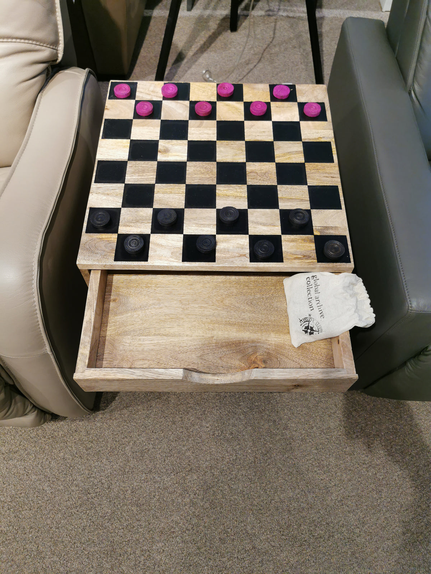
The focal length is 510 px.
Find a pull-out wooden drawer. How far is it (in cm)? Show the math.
Location: (200, 337)
Edge pixels: (83, 325), (350, 353)
Size in pixels = sqrt((350 - 83)^2 + (353 - 325)^2) = 268 px
True size ≈ 44.0 cm
Distance from the camera = focal length * true size / size in pixels = 510 * 44.0 / 268 = 83.7 cm
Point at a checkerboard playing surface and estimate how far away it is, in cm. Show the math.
Location: (215, 180)
Edge pixels: (93, 182), (339, 182)
Size in pixels = 339 - 93 = 246 px
True size ≈ 43.9 cm
Distance from the camera = focal length * true size / size in pixels = 510 * 43.9 / 246 = 91.0 cm
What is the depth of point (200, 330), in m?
0.84
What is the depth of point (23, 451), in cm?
103.5
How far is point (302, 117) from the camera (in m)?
0.99
